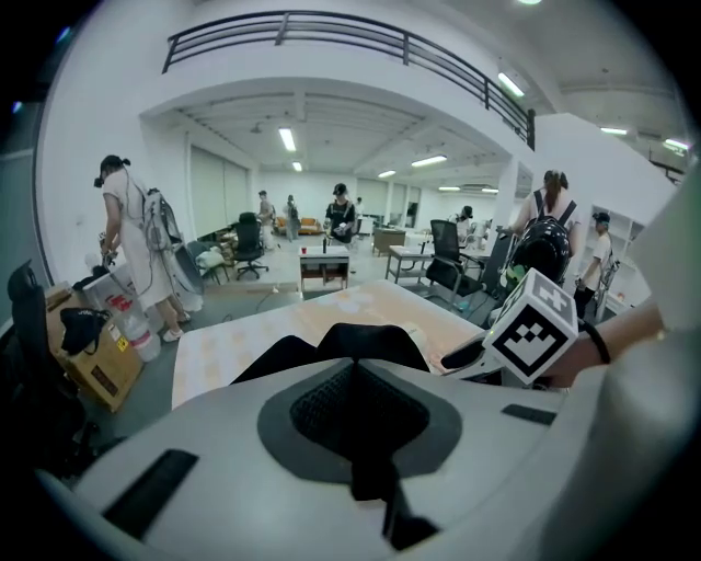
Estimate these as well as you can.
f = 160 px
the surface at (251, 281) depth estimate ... 265.2 cm
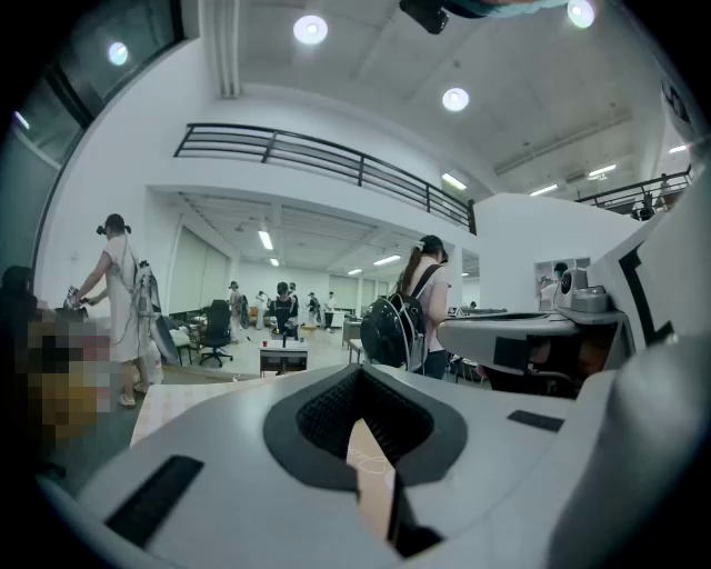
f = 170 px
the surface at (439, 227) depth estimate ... 306.4 cm
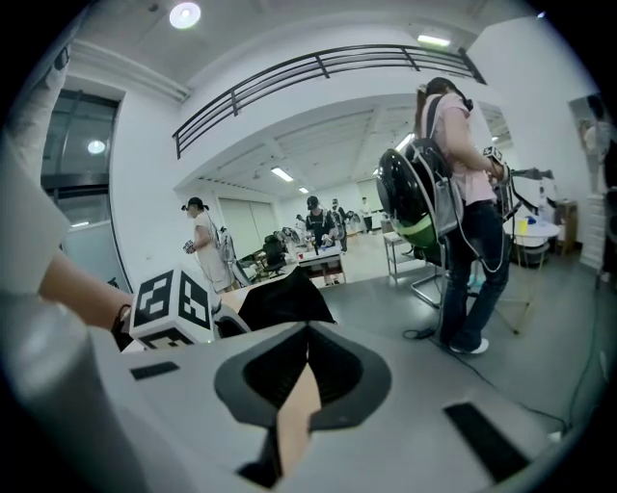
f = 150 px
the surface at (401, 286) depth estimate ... 152.2 cm
